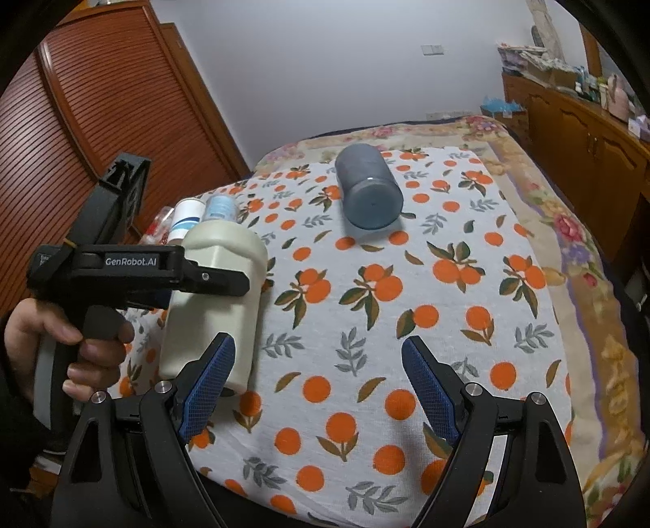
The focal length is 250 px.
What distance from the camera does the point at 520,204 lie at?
0.54 m

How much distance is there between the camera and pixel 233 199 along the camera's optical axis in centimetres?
35.3

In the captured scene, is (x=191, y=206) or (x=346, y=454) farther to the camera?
(x=191, y=206)

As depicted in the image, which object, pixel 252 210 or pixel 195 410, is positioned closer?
pixel 195 410

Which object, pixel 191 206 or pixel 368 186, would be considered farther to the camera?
pixel 191 206

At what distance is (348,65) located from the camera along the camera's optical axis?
4.901ft

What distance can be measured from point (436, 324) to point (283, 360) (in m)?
0.12

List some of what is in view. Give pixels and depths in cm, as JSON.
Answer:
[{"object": "orange-print tablecloth", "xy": [406, 293], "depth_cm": 19.9}, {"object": "blue tumbler", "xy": [369, 190], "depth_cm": 22.6}]

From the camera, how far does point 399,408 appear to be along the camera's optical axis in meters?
0.14

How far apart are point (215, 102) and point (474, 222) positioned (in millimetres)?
2548

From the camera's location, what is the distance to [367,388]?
15.6 cm

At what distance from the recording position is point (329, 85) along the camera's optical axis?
5.470 feet

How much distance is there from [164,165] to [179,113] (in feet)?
1.09

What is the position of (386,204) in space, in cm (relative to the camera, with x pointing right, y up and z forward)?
(6.8, 6.4, 23.6)

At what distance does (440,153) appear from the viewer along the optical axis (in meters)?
0.34

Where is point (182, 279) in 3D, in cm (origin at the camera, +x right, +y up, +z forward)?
(-7.4, -0.6, 12.2)

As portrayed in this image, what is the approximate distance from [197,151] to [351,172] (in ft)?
3.92

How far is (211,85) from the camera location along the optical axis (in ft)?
5.70
